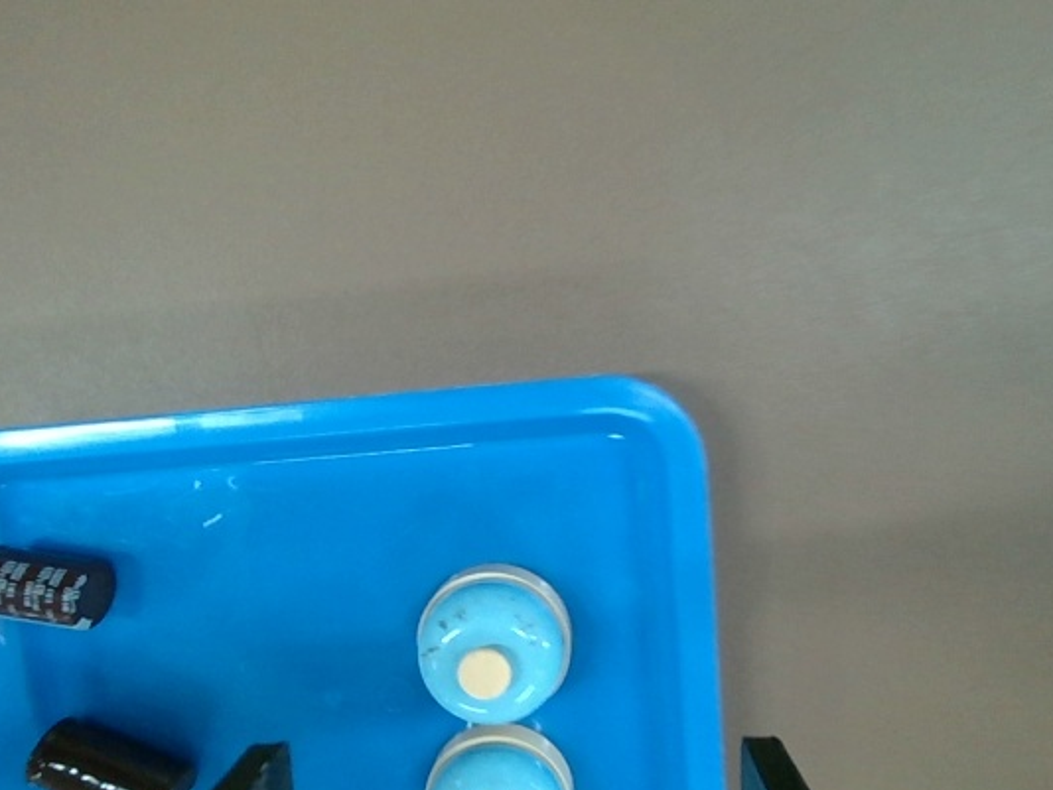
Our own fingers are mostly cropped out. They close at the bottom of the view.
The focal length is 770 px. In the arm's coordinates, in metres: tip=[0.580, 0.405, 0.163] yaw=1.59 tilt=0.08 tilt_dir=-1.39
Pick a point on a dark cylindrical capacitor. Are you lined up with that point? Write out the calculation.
Dark cylindrical capacitor: at (85, 763)
Where the gripper would land: (568, 567)
Gap right in the picture: about -0.204 m
Gap up in the picture: about -0.080 m
Picture right, in the arm's axes = (cos(yaw), sin(yaw)) = (cos(1.59), sin(1.59)) = (-0.019, 1.000)
Picture up, in the arm's axes = (-sin(yaw), cos(yaw)) = (-1.000, -0.019)
Move = gap right * picture right + gap up * picture up = -0.204 * (-0.019, 1.000) + (-0.080) * (-1.000, -0.019) = (0.084, -0.202) m
New position = tip + move = (0.580, 0.405) + (0.084, -0.202) = (0.664, 0.203) m
Length of the move = sqrt(0.084^2 + (-0.202)^2) = 0.219 m
Lined up (within 0.02 m)? 0.219 >= 0.02, so no
